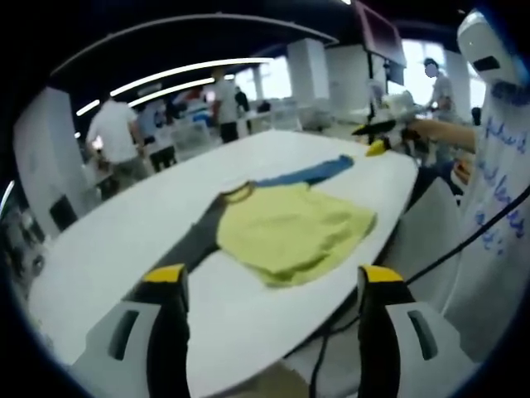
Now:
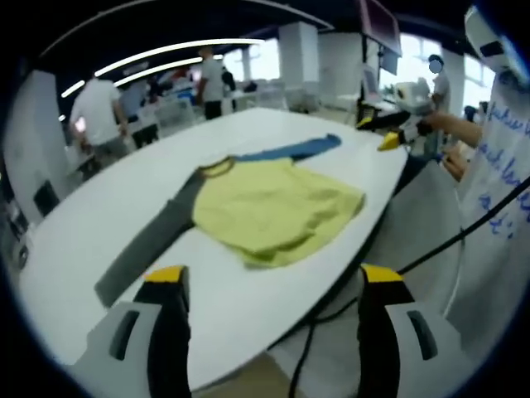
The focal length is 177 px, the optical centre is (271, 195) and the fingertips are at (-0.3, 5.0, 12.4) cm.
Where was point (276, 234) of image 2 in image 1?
[293, 255]
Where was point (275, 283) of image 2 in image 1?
[292, 300]
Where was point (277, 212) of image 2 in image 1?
[294, 236]
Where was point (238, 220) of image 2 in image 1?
[258, 244]
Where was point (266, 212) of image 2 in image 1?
[284, 235]
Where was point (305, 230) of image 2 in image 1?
[321, 252]
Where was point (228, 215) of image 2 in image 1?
[249, 238]
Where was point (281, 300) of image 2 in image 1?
[298, 314]
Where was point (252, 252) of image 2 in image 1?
[272, 272]
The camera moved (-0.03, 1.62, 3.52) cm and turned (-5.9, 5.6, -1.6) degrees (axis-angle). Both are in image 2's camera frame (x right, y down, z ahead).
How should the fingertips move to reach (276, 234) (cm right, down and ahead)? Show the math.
In image 1: (293, 255)
Lens distortion: small
With the camera's turn undone = (293, 255) rotated by (5.9, -5.6, 1.6) degrees = (274, 235)
Shift in x = 274 − 276 = -2 px, too small to triangulate
Depth by eye ≈ 31.0 cm
Right of the camera ≈ 0.8 cm
Down from the camera ≈ 7.0 cm
From the fingertips = (right, down, depth) − fingertips = (0.8, 7.0, 31.0) − (-0.3, 5.0, 12.4) = (1.1, 2.0, 18.6) cm
If I closed now, would that point be between the fingertips? no
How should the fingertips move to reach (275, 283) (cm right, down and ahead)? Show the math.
In image 1: (292, 300)
Lens distortion: too large to triangulate
Depth by eye ≈ 25.4 cm
Right of the camera ≈ 0.6 cm
Down from the camera ≈ 13.9 cm
From the fingertips = (right, down, depth) − fingertips = (0.6, 13.9, 25.4) − (-0.3, 5.0, 12.4) = (0.9, 8.9, 13.0) cm
If I closed now, would that point be between the fingertips? no
